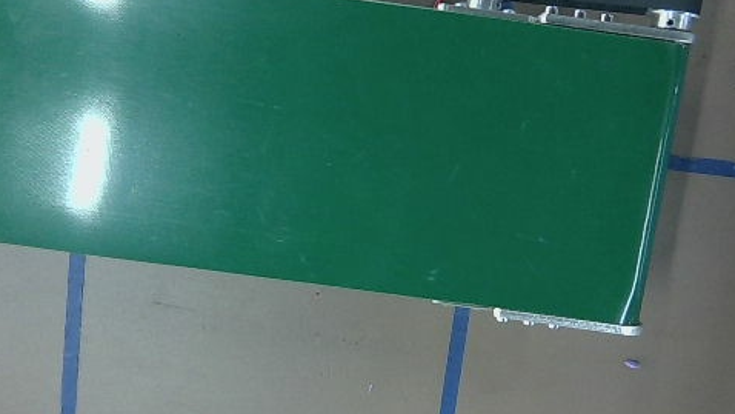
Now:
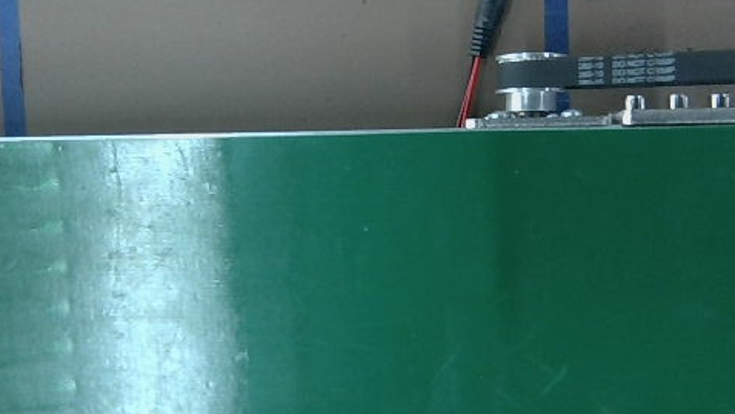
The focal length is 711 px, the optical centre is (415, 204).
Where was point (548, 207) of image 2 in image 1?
[483, 70]
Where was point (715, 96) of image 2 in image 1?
[604, 14]
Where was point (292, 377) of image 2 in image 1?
[294, 163]
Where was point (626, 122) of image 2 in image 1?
[543, 21]
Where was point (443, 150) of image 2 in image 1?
[420, 21]
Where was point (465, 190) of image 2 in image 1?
[430, 50]
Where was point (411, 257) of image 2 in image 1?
[387, 91]
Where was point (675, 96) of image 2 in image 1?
[579, 10]
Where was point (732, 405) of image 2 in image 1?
[582, 221]
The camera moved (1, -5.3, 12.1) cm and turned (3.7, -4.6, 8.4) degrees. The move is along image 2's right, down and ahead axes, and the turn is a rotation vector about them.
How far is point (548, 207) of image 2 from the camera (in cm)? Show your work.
Match in image 1: (483, 70)
Lens distortion: small
With the camera's turn undone = (483, 70) rotated by (-3.7, 4.6, -8.4) degrees = (523, 103)
Parallax in y = 103 - 207 = -104 px
Pixels from centre = 103 - 204 = -101 px
Depth = (focal length · move down - pixels from centre · move ahead) / parallax = (711 · (-5.3) - (-101) · 12.1) / (-104) = (-3768.3 - (-1222.1)) / (-104) = -2546.2 / (-104) = 24.5 cm
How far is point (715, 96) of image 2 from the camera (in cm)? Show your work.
Match in image 1: (604, 14)
Lens distortion: small
With the camera's turn undone = (604, 14) rotated by (-3.7, 4.6, -8.4) degrees = (636, 29)
Parallax in x = 636 - 715 = -79 px
Pixels from centre = 636 - 415 = 221 px
Depth = (focal length · move right - pixels from centre · move ahead) / parallax = (711 · 1 - 221 · 12.1) / (-79) = (711 - 2674.1) / (-79) = -1963.1 / (-79) = 24.8 cm
